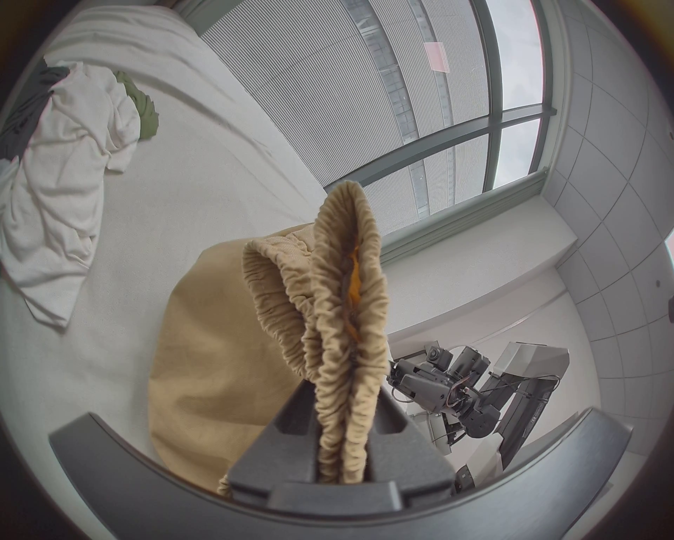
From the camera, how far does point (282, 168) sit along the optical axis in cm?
60.2

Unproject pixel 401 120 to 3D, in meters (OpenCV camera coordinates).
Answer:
(0.455, -1.052, 1.013)

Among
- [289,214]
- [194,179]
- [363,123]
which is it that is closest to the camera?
[194,179]

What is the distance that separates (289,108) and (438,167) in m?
1.20

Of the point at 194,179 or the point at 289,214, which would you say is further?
the point at 289,214

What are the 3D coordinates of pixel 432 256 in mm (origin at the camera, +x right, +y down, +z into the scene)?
(1070, -154, 1876)

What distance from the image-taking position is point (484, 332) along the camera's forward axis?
5.908 feet

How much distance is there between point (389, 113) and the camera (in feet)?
3.15

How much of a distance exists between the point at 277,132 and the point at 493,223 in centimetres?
232.7

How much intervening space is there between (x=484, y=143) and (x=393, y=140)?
863mm

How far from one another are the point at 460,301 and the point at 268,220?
75.31 inches

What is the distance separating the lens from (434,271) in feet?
5.95

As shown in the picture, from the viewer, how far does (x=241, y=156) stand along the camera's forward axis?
38.2 cm

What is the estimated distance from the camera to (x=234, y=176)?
1.099 ft

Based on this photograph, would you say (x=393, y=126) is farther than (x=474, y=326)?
No

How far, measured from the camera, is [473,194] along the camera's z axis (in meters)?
1.55

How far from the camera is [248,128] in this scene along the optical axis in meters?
0.46

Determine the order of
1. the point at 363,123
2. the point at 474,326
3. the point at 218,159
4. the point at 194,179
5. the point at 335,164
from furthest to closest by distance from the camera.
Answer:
the point at 474,326, the point at 335,164, the point at 363,123, the point at 218,159, the point at 194,179

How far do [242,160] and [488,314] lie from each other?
8.869ft

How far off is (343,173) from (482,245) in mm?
1669

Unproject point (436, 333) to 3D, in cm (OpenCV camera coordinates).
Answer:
(125.1, 79.4, 202.8)

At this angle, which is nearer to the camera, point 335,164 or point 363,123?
point 363,123

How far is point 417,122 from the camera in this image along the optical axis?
102.8cm
